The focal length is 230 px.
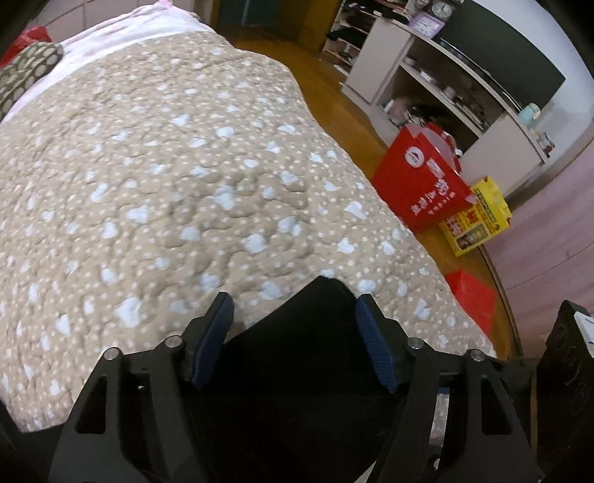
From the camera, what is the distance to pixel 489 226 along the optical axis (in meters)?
0.719

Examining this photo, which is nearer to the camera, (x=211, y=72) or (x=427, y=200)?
(x=211, y=72)

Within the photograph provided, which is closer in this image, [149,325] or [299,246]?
[149,325]

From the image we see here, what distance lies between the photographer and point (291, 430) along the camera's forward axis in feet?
0.300

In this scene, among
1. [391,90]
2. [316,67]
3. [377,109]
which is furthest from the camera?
[316,67]

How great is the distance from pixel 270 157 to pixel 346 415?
181mm

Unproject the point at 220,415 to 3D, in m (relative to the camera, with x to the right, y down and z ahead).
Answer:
(-0.038, 0.090, 0.090)

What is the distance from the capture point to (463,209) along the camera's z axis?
27.24 inches

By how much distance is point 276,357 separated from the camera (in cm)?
10.4

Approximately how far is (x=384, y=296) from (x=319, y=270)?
5.1 cm

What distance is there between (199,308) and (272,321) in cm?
4.1

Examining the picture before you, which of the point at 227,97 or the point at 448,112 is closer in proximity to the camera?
the point at 227,97

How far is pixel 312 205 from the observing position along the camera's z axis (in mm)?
160

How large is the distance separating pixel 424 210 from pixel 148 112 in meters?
0.886

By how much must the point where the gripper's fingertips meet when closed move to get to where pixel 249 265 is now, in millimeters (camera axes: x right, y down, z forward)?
(-26, -22, 1)

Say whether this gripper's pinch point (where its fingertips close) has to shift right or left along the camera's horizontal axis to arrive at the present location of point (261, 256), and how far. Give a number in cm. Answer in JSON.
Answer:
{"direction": "left", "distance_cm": 1.9}

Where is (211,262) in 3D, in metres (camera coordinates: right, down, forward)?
(-0.048, 0.011, 0.125)

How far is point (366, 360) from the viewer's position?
0.359 feet

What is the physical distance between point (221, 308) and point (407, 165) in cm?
86.5

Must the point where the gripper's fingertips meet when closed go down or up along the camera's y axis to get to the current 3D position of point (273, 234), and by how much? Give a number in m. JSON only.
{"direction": "up", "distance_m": 0.040}

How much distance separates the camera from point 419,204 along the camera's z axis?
2.557ft

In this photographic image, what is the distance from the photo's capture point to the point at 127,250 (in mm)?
112

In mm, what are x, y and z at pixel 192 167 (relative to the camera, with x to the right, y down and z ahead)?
(-73, -54, 146)

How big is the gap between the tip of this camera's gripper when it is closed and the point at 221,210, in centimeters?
7.3

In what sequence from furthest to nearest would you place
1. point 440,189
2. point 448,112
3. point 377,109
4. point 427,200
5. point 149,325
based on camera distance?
point 377,109 > point 448,112 > point 427,200 > point 440,189 > point 149,325

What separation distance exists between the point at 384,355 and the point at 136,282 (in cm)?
13.0

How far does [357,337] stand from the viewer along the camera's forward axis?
0.112 m
